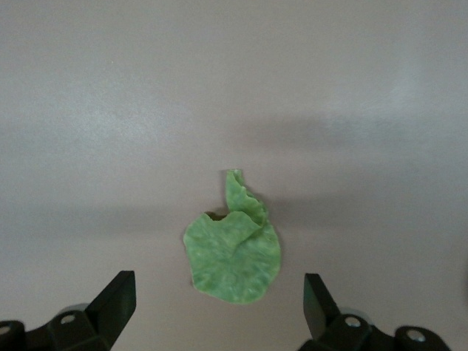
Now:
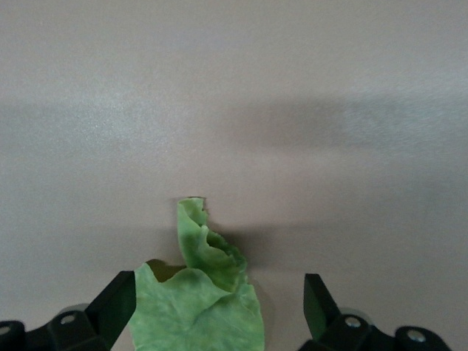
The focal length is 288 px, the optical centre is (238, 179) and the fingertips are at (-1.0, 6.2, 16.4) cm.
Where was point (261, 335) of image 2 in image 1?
[278, 256]
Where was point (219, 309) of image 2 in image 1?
[251, 242]
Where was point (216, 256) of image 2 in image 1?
[252, 203]
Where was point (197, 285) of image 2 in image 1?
[240, 222]
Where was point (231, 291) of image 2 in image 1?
[260, 226]
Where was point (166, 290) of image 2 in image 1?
[217, 229]
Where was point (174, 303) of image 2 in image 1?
[224, 236]
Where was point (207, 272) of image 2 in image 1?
[245, 215]
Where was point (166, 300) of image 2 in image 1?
[216, 237]
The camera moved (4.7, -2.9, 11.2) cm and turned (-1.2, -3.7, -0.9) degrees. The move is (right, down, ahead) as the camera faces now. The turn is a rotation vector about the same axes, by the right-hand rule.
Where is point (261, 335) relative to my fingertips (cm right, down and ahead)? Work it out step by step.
Match in image 1: (278, 256)
Lens distortion: small
With the camera's turn undone = (278, 256) rotated by (1.2, 3.7, 0.9) degrees = (296, 251)
Disparity in y = 251 - 335 = -84 px
Pixels from centre = 251 - 179 = 72 px
Depth = (focal length · move down - pixels from centre · move ahead) / disparity = (288 · (-2.9) - 72 · 11.2) / (-84) = (-835.2 - 806.4) / (-84) = -1641.6 / (-84) = 19.5 cm
Right of the camera = (x - centre x) · depth / focal length = (261 - 238) · 19.5 / 288 = 1.6 cm
Down from the camera = (y - centre y) · depth / focal length = (335 - 179) · 19.5 / 288 = 10.6 cm
Offset = (right, down, depth) - fingertips = (1.6, 10.6, 19.5) - (-1.0, 6.2, 16.4) = (2.6, 4.4, 3.1) cm
Would the fingertips close on that exact spot? no
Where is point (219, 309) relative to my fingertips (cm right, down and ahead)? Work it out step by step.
Match in image 1: (251, 242)
Lens distortion: small
With the camera's turn undone = (251, 242) rotated by (1.2, 3.7, 0.9) degrees = (269, 236)
Disparity in y = 236 - 309 = -73 px
Pixels from centre = 236 - 179 = 57 px
Depth = (focal length · move down - pixels from centre · move ahead) / disparity = (288 · (-2.9) - 57 · 11.2) / (-73) = (-835.2 - 638.4) / (-73) = -1473.6 / (-73) = 20.2 cm
Right of the camera = (x - centre x) · depth / focal length = (219 - 238) · 20.2 / 288 = -1.3 cm
Down from the camera = (y - centre y) · depth / focal length = (309 - 179) · 20.2 / 288 = 9.1 cm
Offset = (right, down, depth) - fingertips = (-1.3, 9.1, 20.2) - (-1.0, 6.2, 16.4) = (-0.3, 2.9, 3.8) cm
Would the fingertips close on that exact spot? no
